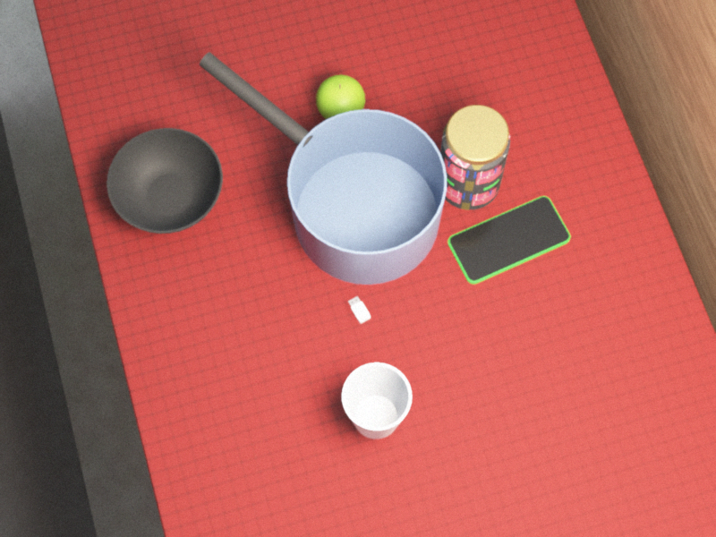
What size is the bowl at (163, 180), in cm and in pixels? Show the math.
Physical size ≈ 15.0 cm
Opposite edges: (107, 180), (222, 180)
Size in the image = 222 - 107 = 115 px
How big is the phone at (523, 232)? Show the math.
Physical size ≈ 15.2 cm
Opposite edges: (457, 262), (560, 216)
Size in the image = √((560 - 457)² + (262 - 216)²) = 113 px
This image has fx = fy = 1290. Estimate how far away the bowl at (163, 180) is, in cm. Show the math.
Depth = focal length × physical size / size in the image = 1290 × 15.0 / 115 = 168.3 cm
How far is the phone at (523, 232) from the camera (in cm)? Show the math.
Depth = focal length × physical size / size in the image = 1290 × 15.2 / 113 = 173.5 cm
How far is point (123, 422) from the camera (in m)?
2.532
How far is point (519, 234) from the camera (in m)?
1.712
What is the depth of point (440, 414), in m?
1.632
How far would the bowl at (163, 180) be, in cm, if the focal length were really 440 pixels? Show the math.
Depth = focal length × physical size / size in the image = 440 × 15.0 / 115 = 57.4 cm
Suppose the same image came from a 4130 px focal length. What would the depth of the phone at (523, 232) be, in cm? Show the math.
Depth = focal length × physical size / size in the image = 4130 × 15.2 / 113 = 555.5 cm
